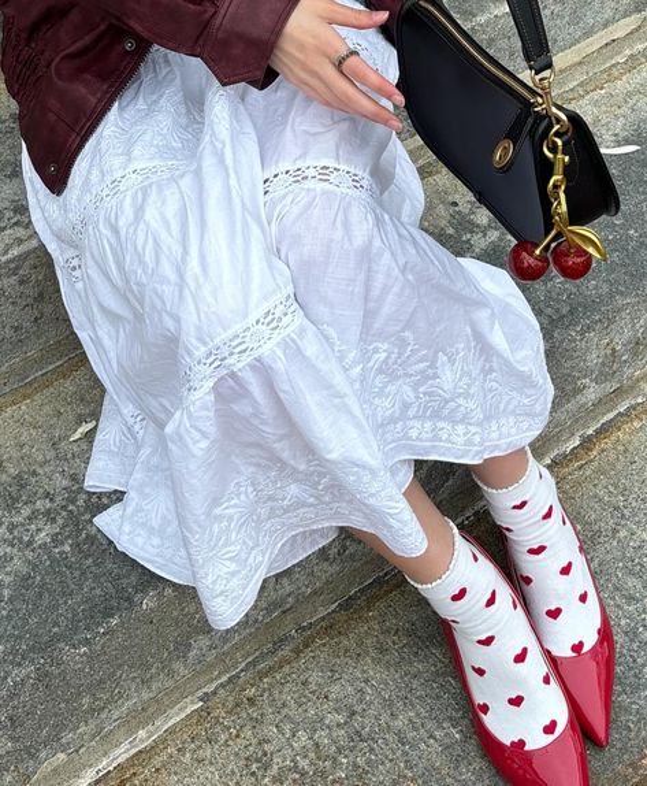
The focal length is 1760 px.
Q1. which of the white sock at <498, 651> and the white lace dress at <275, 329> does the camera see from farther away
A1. Of the white sock at <498, 651> and the white lace dress at <275, 329>, the one farther from the camera is the white sock.

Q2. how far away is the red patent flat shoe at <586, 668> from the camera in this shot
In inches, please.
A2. The red patent flat shoe at <586, 668> has a depth from the camera of 59 inches.

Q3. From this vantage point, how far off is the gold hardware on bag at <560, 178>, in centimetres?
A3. The range from the camera to the gold hardware on bag at <560, 178> is 133 centimetres.

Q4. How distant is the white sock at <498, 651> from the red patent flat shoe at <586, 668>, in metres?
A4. From the red patent flat shoe at <586, 668> to the white sock at <498, 651> it is 0.10 metres.

